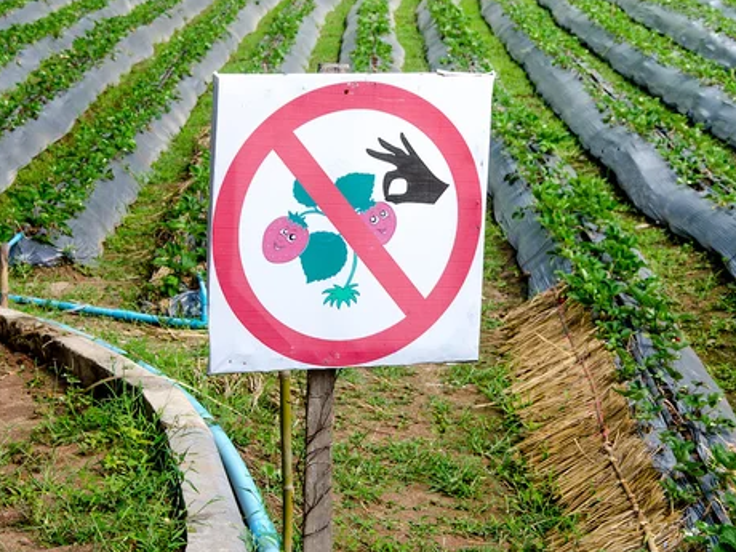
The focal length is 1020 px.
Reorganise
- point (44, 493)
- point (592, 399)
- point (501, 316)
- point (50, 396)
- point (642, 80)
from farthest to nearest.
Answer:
point (642, 80), point (501, 316), point (592, 399), point (50, 396), point (44, 493)

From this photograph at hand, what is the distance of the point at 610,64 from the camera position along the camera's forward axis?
14.5m

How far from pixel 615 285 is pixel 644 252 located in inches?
85.0

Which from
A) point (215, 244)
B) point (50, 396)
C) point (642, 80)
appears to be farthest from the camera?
point (642, 80)

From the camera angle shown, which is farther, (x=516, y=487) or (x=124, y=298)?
(x=124, y=298)

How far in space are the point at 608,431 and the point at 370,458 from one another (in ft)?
3.62

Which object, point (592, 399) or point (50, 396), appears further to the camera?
point (592, 399)

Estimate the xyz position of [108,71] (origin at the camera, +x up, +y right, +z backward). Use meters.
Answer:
(2.57, -3.27, -12.84)

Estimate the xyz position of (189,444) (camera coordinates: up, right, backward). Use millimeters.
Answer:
(-580, -616, -3533)

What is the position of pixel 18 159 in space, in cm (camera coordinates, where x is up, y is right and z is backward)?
(107, -320, -935)

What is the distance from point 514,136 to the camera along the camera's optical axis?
925cm

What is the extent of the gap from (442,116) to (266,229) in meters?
0.56

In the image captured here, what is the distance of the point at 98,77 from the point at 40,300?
6.96 metres

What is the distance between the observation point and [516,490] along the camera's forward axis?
4641 mm

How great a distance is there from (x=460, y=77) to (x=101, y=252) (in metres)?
5.48

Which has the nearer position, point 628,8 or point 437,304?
point 437,304

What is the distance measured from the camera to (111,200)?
8.46 metres

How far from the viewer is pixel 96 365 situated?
4147mm

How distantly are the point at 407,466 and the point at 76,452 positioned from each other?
1569 millimetres

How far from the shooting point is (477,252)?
2.80 metres

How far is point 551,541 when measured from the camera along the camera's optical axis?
4227 mm

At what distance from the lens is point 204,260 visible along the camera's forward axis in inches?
274

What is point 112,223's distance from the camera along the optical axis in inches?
324
